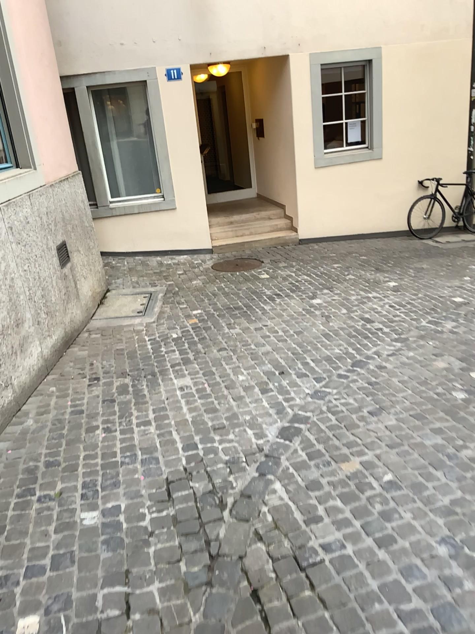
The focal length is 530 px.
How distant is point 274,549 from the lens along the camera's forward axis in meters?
2.12

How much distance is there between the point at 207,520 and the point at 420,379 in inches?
73.8

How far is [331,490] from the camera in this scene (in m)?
2.44

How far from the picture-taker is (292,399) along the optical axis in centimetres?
338

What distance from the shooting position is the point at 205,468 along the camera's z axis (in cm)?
272

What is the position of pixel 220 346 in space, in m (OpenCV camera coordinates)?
(-0.13, 0.30, 4.29)

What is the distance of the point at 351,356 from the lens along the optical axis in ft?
13.1

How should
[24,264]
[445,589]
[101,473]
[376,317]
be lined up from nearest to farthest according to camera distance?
[445,589]
[101,473]
[24,264]
[376,317]

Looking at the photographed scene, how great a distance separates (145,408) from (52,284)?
175 centimetres

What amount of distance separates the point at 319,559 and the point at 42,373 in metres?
2.69

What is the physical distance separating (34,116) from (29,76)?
1.15 feet

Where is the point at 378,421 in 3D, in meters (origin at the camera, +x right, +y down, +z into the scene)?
(0.82, 0.64, 3.03)

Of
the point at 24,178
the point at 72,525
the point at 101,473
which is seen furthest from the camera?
the point at 24,178

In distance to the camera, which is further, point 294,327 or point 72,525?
point 294,327

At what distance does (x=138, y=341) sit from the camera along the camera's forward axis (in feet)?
14.9

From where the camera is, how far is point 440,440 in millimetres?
2752

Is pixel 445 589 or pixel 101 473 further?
pixel 101 473

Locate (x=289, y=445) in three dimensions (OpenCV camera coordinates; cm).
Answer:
(29, 73, 286)

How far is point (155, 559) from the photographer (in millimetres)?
2141

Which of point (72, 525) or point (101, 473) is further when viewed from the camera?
point (101, 473)

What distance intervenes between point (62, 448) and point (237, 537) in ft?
4.17

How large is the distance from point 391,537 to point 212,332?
2.73 meters

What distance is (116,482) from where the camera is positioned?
2.65 m
